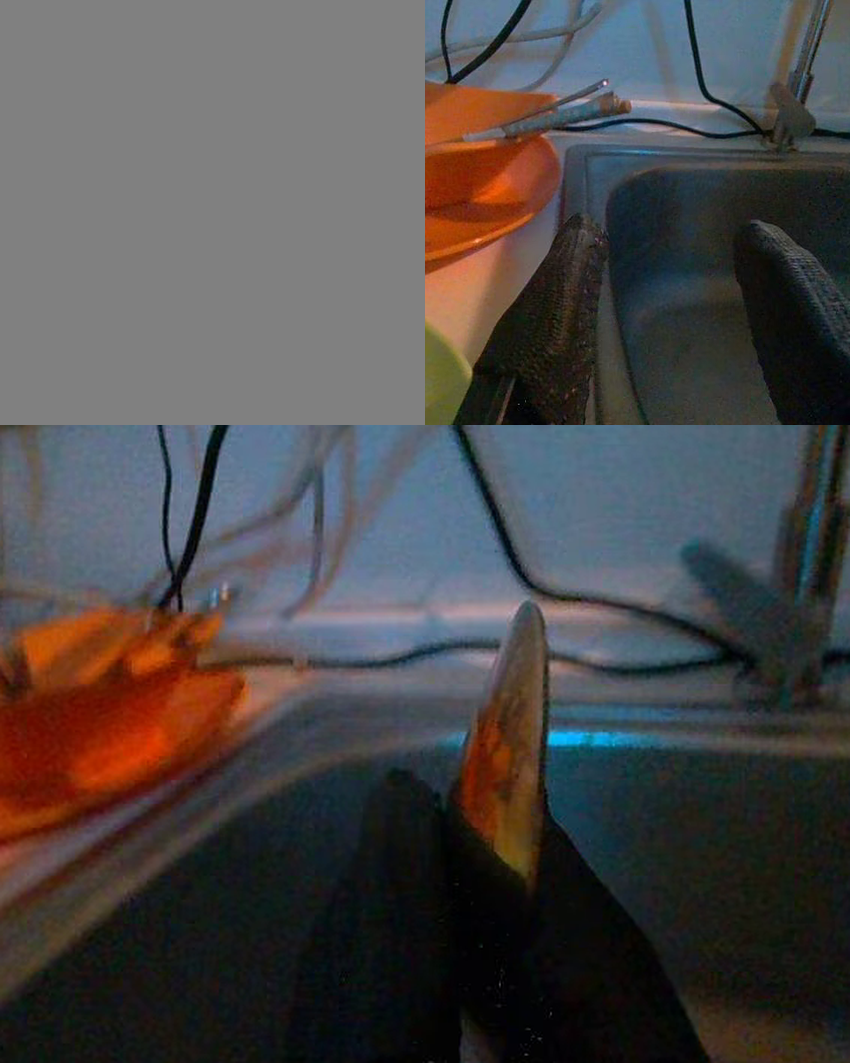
Input: How far back from the lens is the spoon at (509,740)? A rough figure will do.
Output: Close to 8 centimeters.
Input: How far back from the lens is point (391,748)? A rough figure will do.
Output: Close to 32 centimeters.
Input: How far back from the lens is point (625,487)? A rough figure will do.
Output: Close to 33 centimeters.
